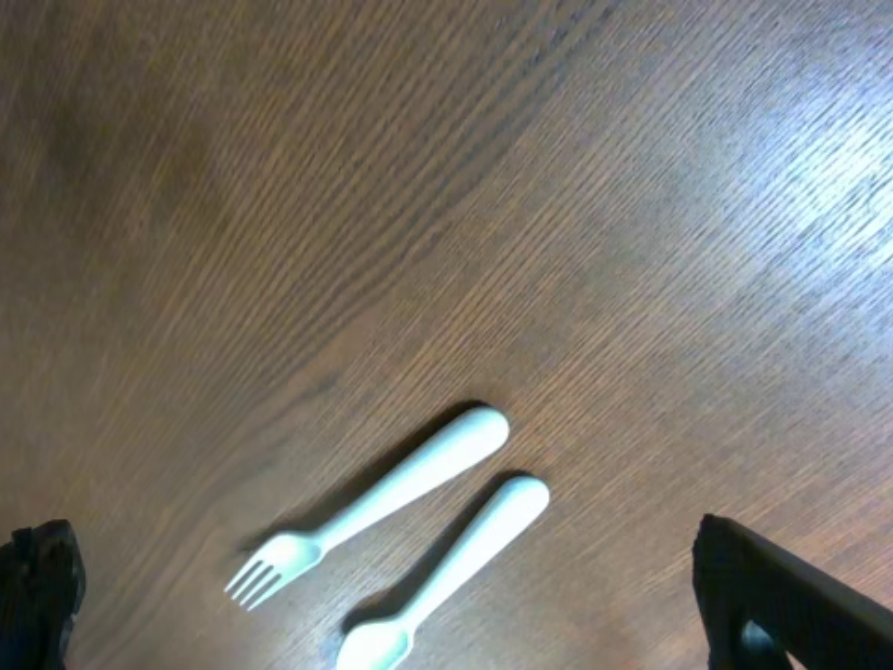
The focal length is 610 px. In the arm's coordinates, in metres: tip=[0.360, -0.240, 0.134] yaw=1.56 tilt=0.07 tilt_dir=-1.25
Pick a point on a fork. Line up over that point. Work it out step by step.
Fork: at (471, 438)
Going straight down, the gripper lands at: (398, 260)
Offset right in the picture ≈ 0.032 m
Offset up in the picture ≈ -0.073 m
Picture right, in the arm's axes = (cos(yaw), sin(yaw)) = (cos(1.56), sin(1.56)) = (0.011, 1.000)
Picture up, in the arm's axes = (-sin(yaw), cos(yaw)) = (-1.000, 0.011)
Move = offset right × picture right + offset up × picture up = 0.032 × (0.011, 1.000) + (-0.073) × (-1.000, 0.011) = (0.073, 0.031) m
New position = tip + move = (0.360, -0.240) + (0.073, 0.031) = (0.433, -0.209) m
Distance to move = √(0.073² + 0.031²) = 0.079 m
Lined up before the move (within 0.02 m)? 0.079 ≥ 0.02, so no
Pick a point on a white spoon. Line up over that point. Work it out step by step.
White spoon: at (380, 643)
Going straight down, the gripper lands at: (398, 260)
Offset right in the picture ≈ -0.005 m
Offset up in the picture ≈ -0.203 m
Picture right, in the arm's axes = (cos(yaw), sin(yaw)) = (cos(1.56), sin(1.56)) = (0.011, 1.000)
Picture up, in the arm's axes = (-sin(yaw), cos(yaw)) = (-1.000, 0.011)
Move = offset right × picture right + offset up × picture up = -0.005 × (0.011, 1.000) + (-0.203) × (-1.000, 0.011) = (0.203, -0.007) m
New position = tip + move = (0.360, -0.240) + (0.203, -0.007) = (0.563, -0.247) m
Distance to move = √(0.203² + (-0.007)²) = 0.203 m
Lined up before the move (within 0.02 m)? 0.203 ≥ 0.02, so no
